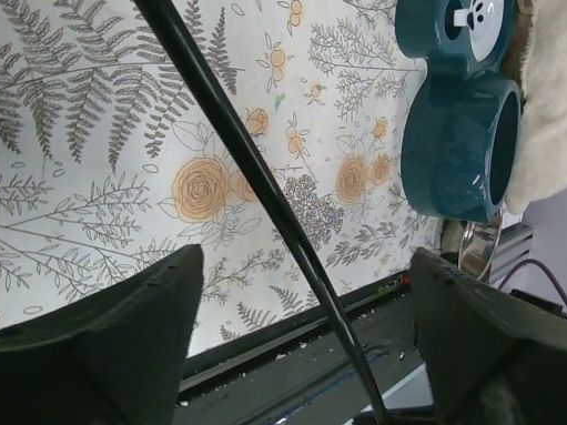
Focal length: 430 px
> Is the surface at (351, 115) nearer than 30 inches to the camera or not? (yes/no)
yes
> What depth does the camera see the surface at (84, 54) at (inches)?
Roughly 8.0 inches from the viewpoint.
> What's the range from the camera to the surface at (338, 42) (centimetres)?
I'd estimate 31.4 centimetres.
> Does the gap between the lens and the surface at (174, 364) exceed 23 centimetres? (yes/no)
no
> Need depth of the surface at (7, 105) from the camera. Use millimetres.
Approximately 188 millimetres.
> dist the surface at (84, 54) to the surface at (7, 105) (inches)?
Approximately 1.6 inches.
